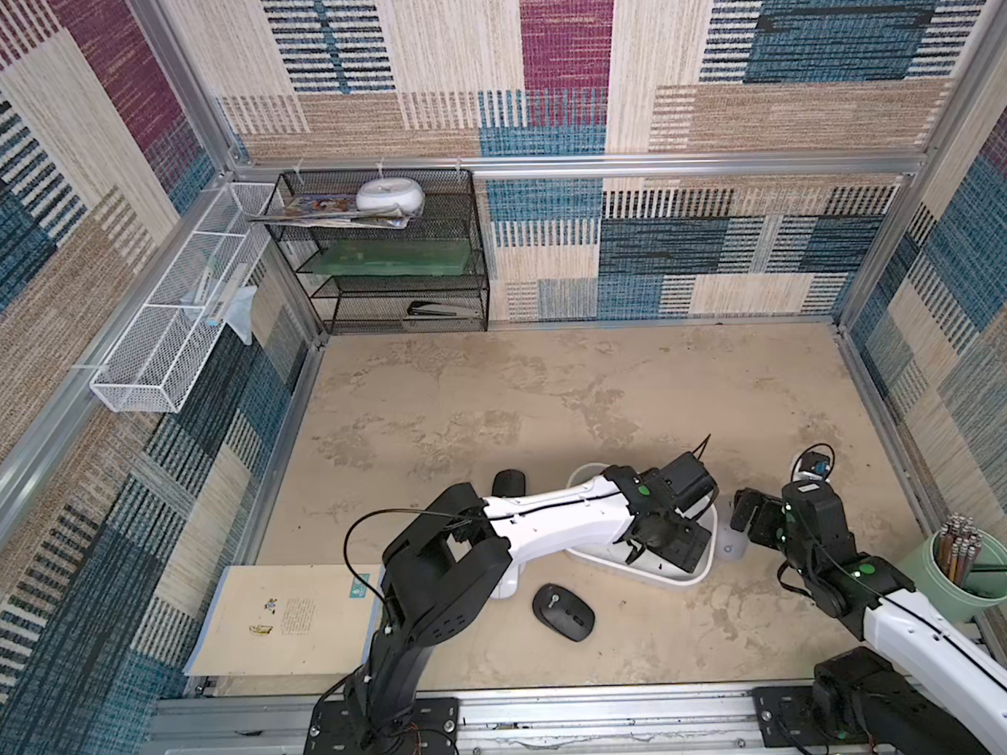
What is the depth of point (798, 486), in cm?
68.7
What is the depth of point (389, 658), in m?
0.56
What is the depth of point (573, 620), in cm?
81.7
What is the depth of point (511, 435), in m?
1.05
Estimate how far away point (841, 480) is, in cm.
98.4
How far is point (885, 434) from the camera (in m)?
1.08
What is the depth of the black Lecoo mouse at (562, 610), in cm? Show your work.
Edges: (532, 594), (592, 627)
Actual span: about 10.2 cm
Span in the image = sqrt((592 - 532)^2 + (627 - 594)^2) = 68 px
Focal length: about 550 px
Depth = focal length * actual span / span in the image = 550 * 10.2 / 68 = 82.5 cm
